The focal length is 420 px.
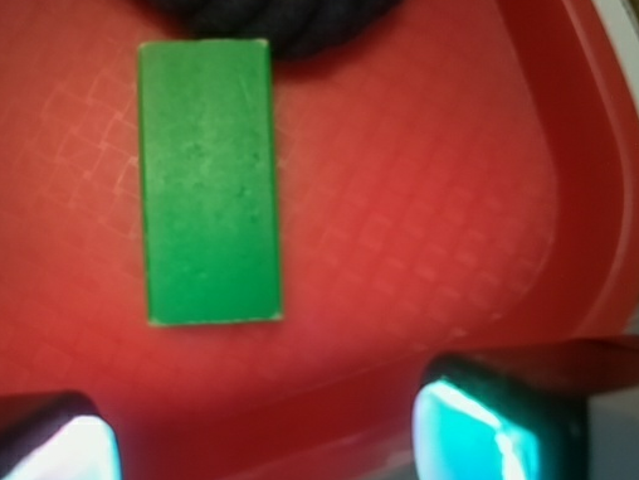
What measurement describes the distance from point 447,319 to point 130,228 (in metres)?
0.093

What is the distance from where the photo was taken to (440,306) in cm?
12.2

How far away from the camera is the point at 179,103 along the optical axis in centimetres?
9.6

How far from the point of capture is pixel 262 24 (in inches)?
4.22

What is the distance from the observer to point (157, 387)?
10.5cm

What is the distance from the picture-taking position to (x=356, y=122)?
0.397 feet

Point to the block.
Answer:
(210,199)

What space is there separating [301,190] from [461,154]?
0.048 meters

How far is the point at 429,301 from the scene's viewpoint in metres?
0.122

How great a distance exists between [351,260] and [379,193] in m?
0.020

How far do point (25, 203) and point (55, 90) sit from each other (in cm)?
3.2

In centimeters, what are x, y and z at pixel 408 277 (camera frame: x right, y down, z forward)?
(2.5, 1.1, 12.1)

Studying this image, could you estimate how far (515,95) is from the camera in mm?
130

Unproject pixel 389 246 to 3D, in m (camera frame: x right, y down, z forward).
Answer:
(0.020, 0.002, 0.120)

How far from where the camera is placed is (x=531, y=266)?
0.128 meters
